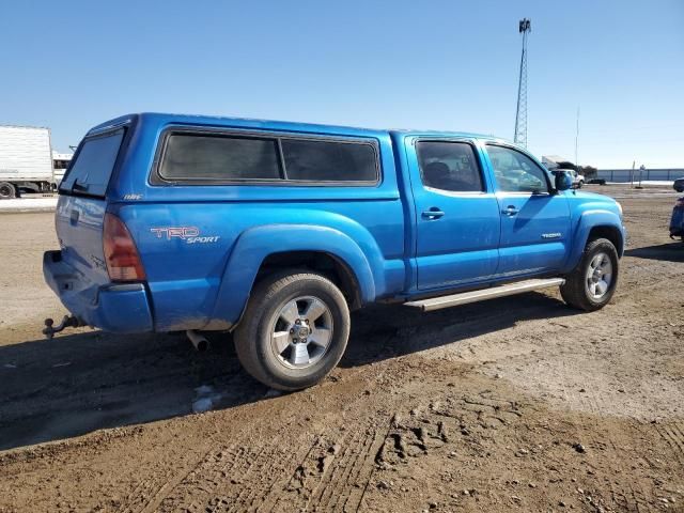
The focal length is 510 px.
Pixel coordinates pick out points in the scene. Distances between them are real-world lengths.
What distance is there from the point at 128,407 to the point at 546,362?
136 inches

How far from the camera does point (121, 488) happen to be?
8.93ft

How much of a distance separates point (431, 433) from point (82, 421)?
235 centimetres

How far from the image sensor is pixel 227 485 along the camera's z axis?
274 centimetres

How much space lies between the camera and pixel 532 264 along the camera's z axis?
5.50 m

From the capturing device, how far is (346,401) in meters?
3.76

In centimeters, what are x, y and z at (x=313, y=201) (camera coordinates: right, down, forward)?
(-22, -42, 391)

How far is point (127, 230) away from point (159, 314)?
590 millimetres

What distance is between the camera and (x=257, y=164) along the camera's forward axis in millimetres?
3754

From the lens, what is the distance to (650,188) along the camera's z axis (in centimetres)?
4566

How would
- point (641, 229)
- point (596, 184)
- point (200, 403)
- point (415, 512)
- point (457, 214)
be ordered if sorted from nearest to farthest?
1. point (415, 512)
2. point (200, 403)
3. point (457, 214)
4. point (641, 229)
5. point (596, 184)

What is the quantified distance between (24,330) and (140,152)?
331 centimetres

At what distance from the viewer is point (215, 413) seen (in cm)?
358

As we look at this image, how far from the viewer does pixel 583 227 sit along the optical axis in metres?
5.89

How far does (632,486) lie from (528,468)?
0.52 m

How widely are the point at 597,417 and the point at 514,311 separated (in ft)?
8.98

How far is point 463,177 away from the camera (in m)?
5.01

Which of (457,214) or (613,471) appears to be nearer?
(613,471)

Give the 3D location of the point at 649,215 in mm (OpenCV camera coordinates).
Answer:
(11110, -1488, 18406)

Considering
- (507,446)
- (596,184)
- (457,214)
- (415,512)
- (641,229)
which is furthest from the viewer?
(596,184)

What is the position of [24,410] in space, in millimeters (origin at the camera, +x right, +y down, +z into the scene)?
(-2253, 1094, 3607)

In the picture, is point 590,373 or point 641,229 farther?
point 641,229

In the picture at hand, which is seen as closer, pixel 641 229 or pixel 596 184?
pixel 641 229
